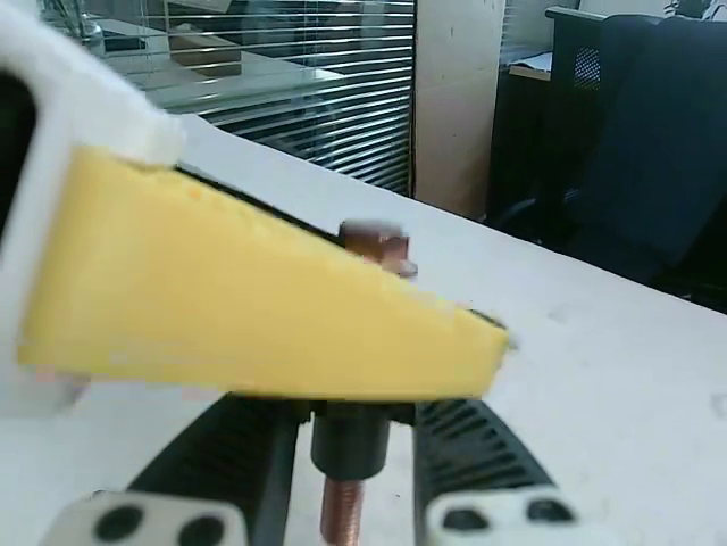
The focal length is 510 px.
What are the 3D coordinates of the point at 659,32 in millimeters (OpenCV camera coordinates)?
(306, -259, 551)

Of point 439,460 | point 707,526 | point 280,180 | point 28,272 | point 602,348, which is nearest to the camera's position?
point 28,272

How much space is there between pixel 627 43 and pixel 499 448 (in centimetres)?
61.3

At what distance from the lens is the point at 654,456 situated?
27.1cm

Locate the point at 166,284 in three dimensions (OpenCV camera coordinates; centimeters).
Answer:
(-2.8, 0.2, 7.0)

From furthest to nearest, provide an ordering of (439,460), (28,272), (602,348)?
(602,348) → (439,460) → (28,272)

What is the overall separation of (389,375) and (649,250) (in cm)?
65.2

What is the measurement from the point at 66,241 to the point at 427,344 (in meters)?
0.06

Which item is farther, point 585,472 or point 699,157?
point 699,157

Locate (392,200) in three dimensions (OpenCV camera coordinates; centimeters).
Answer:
(1.9, -7.4, 52.3)

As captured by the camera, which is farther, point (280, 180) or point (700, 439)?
point (280, 180)

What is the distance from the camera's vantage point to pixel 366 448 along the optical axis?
0.416ft

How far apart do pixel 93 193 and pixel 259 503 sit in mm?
51

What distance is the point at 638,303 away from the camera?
0.39 meters

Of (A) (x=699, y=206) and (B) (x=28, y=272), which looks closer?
(B) (x=28, y=272)

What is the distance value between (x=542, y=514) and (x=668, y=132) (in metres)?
0.61

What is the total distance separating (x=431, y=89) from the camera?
4.892 ft

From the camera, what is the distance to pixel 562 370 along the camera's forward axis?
0.32m

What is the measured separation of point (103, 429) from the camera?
0.26 m

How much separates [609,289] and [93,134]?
0.41 m

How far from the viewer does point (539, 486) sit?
3.27 inches

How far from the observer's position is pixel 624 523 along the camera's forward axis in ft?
0.78

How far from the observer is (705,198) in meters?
0.60
